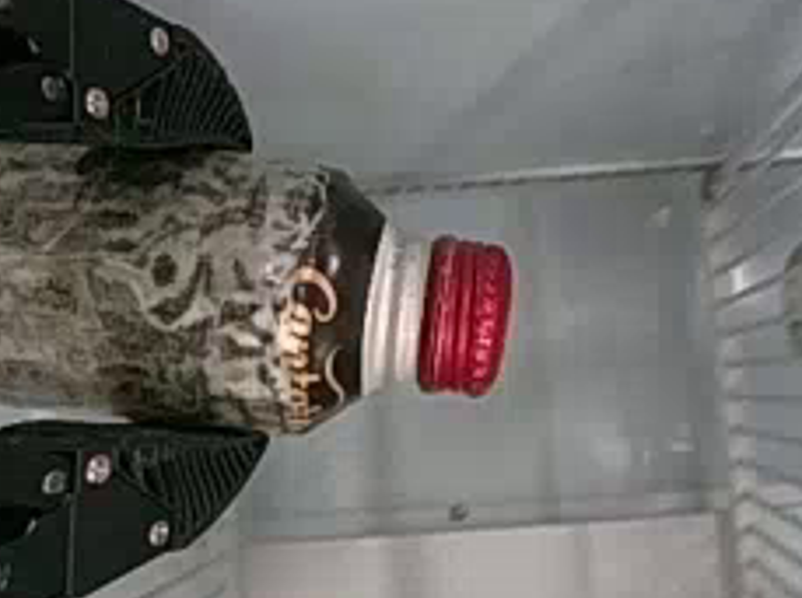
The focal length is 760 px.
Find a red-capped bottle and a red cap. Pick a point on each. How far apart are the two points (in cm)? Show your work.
Red-capped bottle: pixel (187, 285), depth: about 13.3 cm
Red cap: pixel (467, 299), depth: about 14.6 cm
Gap across the image: about 4.9 cm
Depth gap = 14.6 - 13.3 = 1.3 cm
Straight-line distance = sqrt(gap across the image^2 + depth gap^2) = sqrt(4.9^2 + 1.3^2) = 5.1 cm
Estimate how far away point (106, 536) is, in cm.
12.1
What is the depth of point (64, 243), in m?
0.135
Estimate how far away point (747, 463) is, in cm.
38.8
